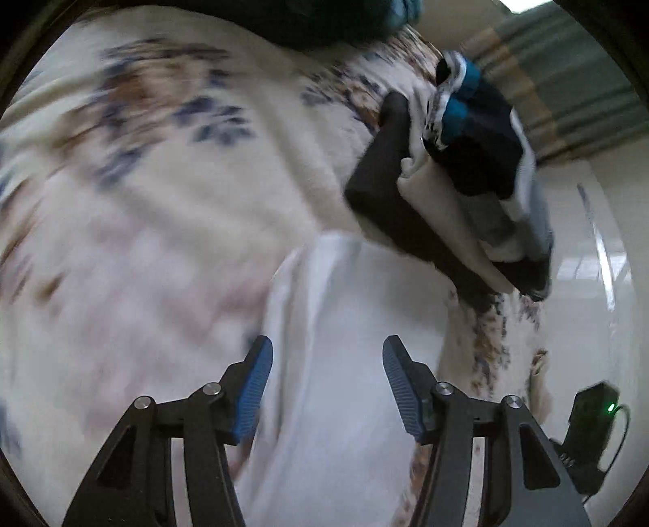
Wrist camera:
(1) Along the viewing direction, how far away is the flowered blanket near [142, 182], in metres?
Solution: 0.139 m.
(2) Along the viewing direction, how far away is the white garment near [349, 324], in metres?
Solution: 0.220 m.
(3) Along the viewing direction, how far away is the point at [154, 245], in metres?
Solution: 0.144 m.
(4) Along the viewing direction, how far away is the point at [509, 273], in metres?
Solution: 0.255 m.
